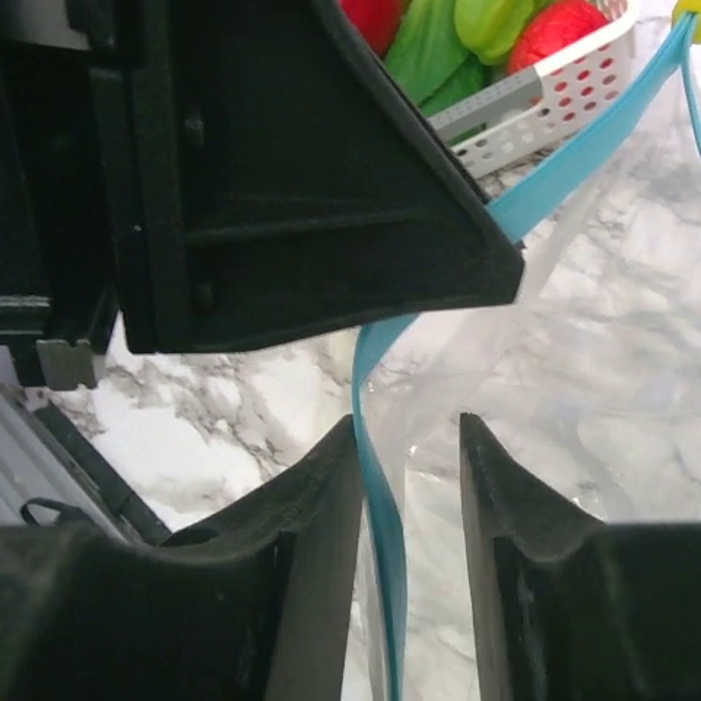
- end effector tip to the white basket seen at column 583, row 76 distance: 29.3 centimetres.
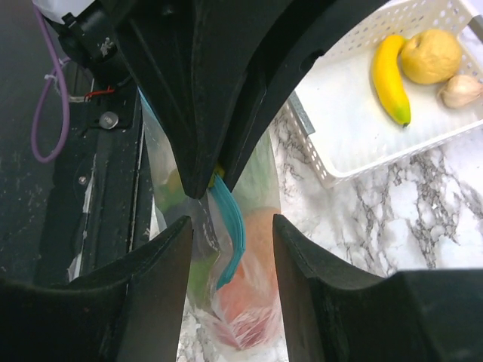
- end effector tip to the basket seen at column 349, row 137 distance: 34.9 centimetres.
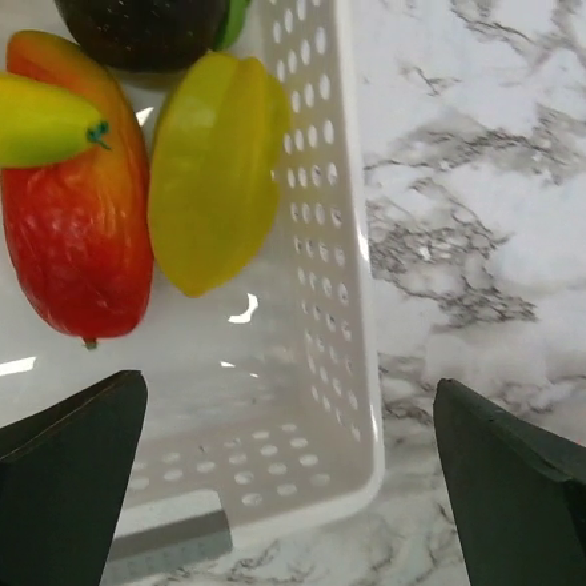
- end effector tip to the dark eggplant seen at column 160, row 36 distance: 13.5 centimetres.
